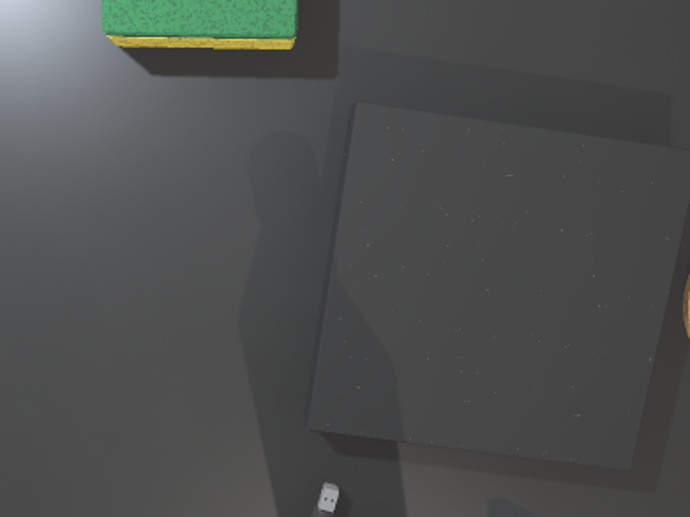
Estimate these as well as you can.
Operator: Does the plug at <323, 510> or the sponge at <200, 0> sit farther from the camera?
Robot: plug
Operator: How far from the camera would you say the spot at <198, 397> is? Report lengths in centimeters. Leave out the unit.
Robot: 33.1
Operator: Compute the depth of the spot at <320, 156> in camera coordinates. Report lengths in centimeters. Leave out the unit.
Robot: 32.6
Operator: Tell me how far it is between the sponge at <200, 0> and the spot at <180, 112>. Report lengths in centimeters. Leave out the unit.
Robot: 5.4
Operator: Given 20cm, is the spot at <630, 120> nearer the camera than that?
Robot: No
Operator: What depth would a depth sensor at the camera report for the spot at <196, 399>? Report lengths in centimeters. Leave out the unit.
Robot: 33.1
